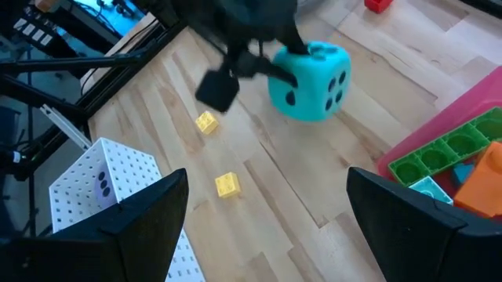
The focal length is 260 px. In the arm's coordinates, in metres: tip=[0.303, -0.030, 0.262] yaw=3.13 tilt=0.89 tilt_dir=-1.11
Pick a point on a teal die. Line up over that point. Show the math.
Teal die: at (309, 102)
Where the gripper would land: (360, 227)
Gap right in the picture: about -0.024 m
Gap up in the picture: about 0.135 m
Picture right, in the arm's axes = (cos(yaw), sin(yaw)) = (cos(3.13), sin(3.13)) = (-1.000, 0.012)
Picture up, in the arm's axes = (-sin(yaw), cos(yaw)) = (-0.012, -1.000)
Move = gap right * picture right + gap up * picture up = -0.024 * (-1.000, 0.012) + 0.135 * (-0.012, -1.000) = (0.022, -0.135) m
New position = tip + move = (0.303, -0.030) + (0.022, -0.135) = (0.325, -0.165) m
Distance to move = sqrt(0.022^2 + (-0.135)^2) = 0.137 m
Lined up before moving (within 0.02 m)? 0.137 >= 0.02, so no
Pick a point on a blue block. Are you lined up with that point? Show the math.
Blue block: at (426, 186)
Where the gripper would land: (360, 227)
Gap right in the picture: about 0.076 m
Gap up in the picture: about 0.033 m
Picture right, in the arm's axes = (cos(yaw), sin(yaw)) = (cos(3.13), sin(3.13)) = (-1.000, 0.012)
Picture up, in the arm's axes = (-sin(yaw), cos(yaw)) = (-0.012, -1.000)
Move = gap right * picture right + gap up * picture up = 0.076 * (-1.000, 0.012) + 0.033 * (-0.012, -1.000) = (-0.076, -0.032) m
New position = tip + move = (0.303, -0.030) + (-0.076, -0.032) = (0.227, -0.062) m
Distance to move = sqrt((-0.076)^2 + (-0.032)^2) = 0.082 m
Lined up (within 0.02 m)? 0.082 >= 0.02, so no
